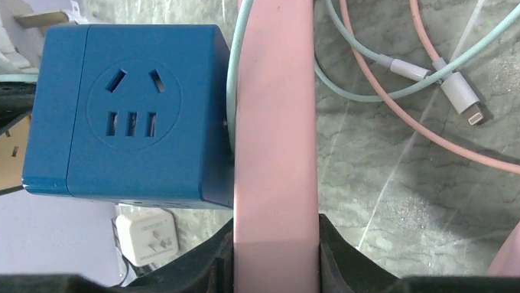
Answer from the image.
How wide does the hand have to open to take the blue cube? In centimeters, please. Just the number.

6.1

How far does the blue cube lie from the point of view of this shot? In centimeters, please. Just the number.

10.3

